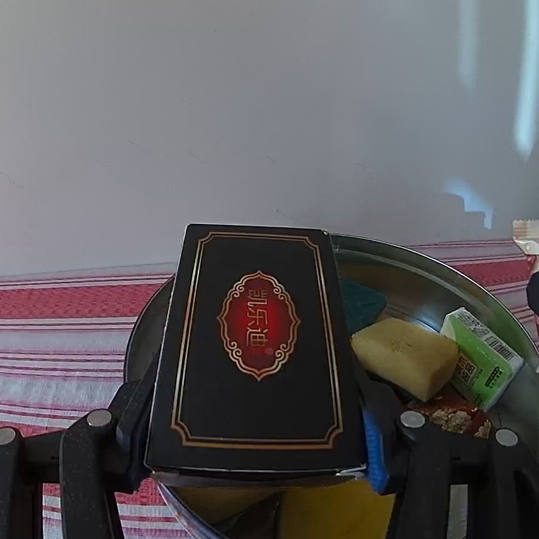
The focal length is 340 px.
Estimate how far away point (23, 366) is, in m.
0.224
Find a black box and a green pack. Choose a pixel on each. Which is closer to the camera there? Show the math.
Black box: at (256, 398), depth ≈ 8.2 cm
Green pack: at (489, 363), depth ≈ 18.0 cm
Compare the depths: 8.2 < 18.0
Closer: black box
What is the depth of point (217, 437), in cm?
7.4
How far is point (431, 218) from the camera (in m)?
0.417
